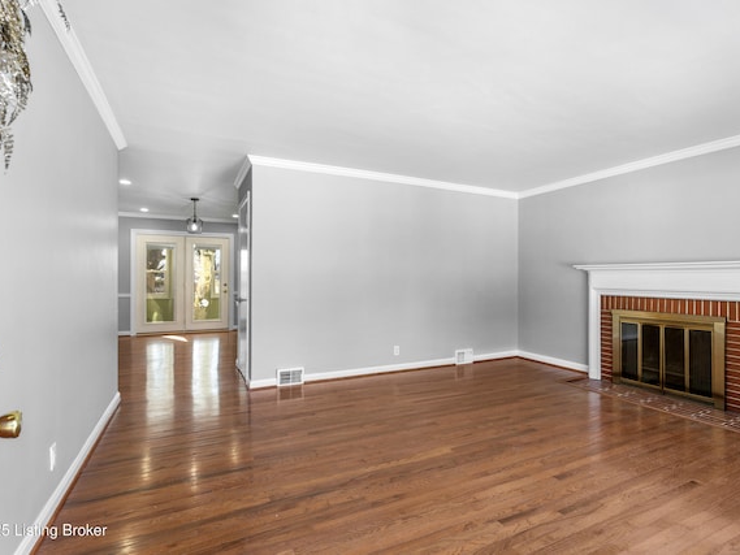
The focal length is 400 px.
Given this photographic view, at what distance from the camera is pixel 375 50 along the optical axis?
2.40 metres

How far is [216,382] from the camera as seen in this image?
4.82 meters

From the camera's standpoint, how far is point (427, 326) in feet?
18.0

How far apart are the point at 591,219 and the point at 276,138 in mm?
3965

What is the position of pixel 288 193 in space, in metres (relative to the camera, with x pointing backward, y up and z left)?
(-4.65, 0.97, 0.94)

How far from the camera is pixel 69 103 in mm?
2424

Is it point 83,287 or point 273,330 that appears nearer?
point 83,287

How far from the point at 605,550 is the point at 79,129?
12.4ft

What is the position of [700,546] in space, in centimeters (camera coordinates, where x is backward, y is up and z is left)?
(-186, -126, -155)

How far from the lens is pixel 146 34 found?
7.47 feet

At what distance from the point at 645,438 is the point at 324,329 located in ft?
10.7

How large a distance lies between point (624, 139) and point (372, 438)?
3.64m

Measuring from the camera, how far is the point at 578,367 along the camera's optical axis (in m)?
5.26

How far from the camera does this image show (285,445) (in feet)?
9.91

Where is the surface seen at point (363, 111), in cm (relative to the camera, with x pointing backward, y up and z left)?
(-327, 135, 5)

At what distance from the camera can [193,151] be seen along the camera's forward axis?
435cm

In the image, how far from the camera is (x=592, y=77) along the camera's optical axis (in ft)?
8.83

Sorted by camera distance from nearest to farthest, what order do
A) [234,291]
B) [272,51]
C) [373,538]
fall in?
[373,538], [272,51], [234,291]

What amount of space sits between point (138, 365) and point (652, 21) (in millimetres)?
6548

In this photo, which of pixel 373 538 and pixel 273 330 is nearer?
pixel 373 538

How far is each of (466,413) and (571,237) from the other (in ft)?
10.0

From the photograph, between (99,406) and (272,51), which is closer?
(272,51)

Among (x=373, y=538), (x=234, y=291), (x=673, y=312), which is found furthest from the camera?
(x=234, y=291)
